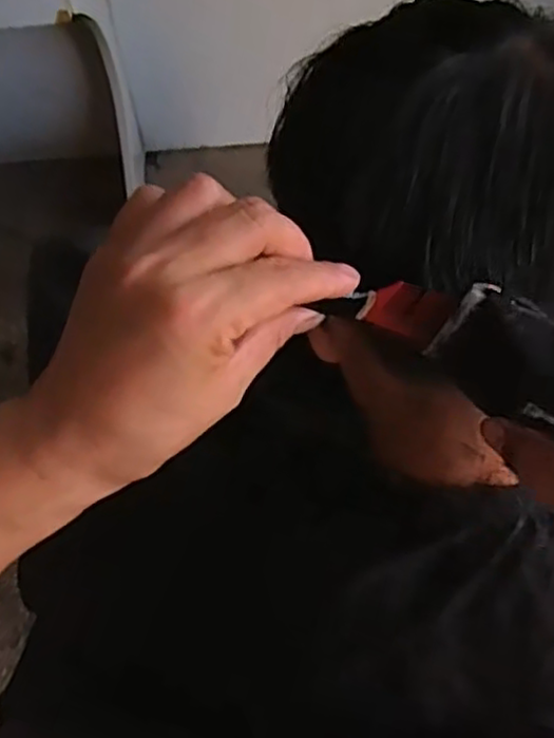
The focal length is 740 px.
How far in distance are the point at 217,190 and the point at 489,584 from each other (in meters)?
0.25

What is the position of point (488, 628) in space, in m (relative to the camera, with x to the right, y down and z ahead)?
(0.109, 0.134, 0.380)

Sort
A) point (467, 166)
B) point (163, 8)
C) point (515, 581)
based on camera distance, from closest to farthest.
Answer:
point (467, 166)
point (515, 581)
point (163, 8)

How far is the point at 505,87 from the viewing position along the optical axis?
301mm

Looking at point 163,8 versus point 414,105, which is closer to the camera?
point 414,105

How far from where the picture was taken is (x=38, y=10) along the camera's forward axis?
101.7 centimetres

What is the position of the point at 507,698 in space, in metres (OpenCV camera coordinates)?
(0.118, 0.168, 0.376)

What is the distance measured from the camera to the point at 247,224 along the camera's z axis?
0.25m

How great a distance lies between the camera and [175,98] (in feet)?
5.16

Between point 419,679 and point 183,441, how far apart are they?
0.714ft

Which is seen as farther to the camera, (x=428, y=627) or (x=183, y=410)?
(x=428, y=627)

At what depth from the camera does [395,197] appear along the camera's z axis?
30.7 cm

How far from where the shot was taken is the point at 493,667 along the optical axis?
1.240 ft

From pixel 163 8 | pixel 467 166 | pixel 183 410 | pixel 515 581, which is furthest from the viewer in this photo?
pixel 163 8

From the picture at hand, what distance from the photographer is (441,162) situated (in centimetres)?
30.3

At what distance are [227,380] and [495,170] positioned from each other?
0.14m

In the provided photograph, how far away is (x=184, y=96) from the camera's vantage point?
1.57 m

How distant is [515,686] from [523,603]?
0.139ft

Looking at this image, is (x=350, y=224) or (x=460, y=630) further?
(x=460, y=630)

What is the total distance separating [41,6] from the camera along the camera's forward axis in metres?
1.01

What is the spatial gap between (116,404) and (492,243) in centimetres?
16.6

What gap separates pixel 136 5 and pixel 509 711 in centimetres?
137.0

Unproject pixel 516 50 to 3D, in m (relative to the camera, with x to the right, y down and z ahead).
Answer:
(0.099, -0.132, 0.311)
